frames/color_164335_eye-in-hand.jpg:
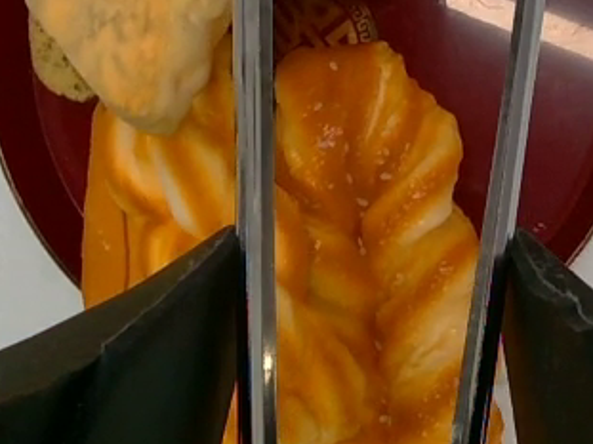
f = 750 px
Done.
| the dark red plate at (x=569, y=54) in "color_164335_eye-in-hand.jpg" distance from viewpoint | 305 mm |
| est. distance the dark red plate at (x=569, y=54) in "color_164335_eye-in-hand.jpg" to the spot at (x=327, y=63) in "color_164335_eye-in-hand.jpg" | 105 mm |
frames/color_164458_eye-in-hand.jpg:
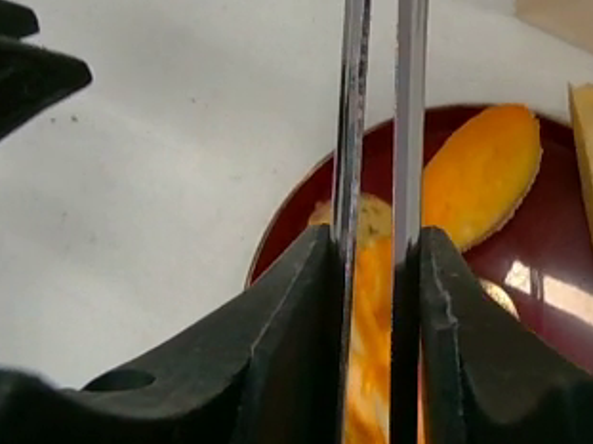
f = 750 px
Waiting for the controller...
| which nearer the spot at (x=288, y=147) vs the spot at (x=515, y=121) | the spot at (x=515, y=121) |
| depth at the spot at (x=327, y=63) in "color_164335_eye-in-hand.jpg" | 303 mm |
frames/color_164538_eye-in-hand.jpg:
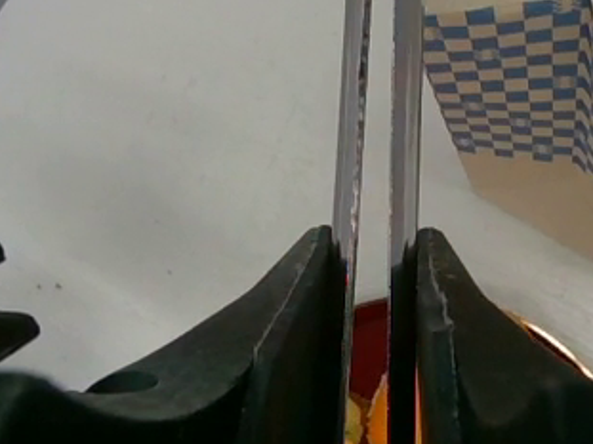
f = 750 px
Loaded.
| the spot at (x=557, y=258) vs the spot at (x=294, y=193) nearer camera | the spot at (x=557, y=258) |
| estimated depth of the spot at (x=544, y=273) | 520 mm |
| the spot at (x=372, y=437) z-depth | 487 mm |
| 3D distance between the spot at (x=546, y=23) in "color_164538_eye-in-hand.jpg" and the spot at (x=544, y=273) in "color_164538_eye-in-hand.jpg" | 277 mm |
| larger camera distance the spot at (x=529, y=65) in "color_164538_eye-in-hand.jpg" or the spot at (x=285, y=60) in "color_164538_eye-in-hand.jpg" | the spot at (x=285, y=60) in "color_164538_eye-in-hand.jpg" |
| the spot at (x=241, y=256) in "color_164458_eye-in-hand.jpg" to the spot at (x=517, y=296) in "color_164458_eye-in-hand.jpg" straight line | 202 mm |
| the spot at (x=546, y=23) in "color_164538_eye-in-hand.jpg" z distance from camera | 281 mm |
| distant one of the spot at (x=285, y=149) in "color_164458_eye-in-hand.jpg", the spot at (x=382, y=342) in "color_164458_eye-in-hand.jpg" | the spot at (x=285, y=149) in "color_164458_eye-in-hand.jpg" |
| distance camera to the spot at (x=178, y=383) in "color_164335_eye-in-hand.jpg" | 108 mm |
